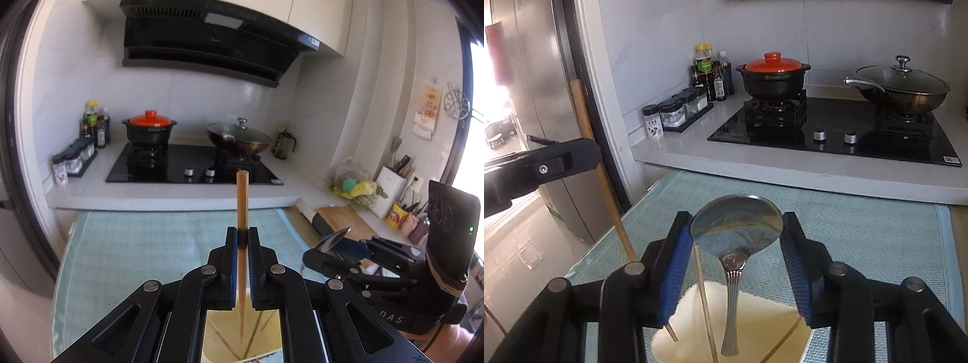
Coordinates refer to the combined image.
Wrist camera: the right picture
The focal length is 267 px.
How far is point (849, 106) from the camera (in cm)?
92.6
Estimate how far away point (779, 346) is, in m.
0.246
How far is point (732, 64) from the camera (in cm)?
118.0
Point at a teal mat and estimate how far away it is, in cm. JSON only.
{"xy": [869, 229], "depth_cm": 48.7}
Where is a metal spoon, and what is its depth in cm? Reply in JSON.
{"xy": [737, 229], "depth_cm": 11.1}
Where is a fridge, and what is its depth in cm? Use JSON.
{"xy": [532, 63], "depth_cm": 84.1}
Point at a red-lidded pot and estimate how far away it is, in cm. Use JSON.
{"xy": [774, 75], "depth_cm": 78.1}
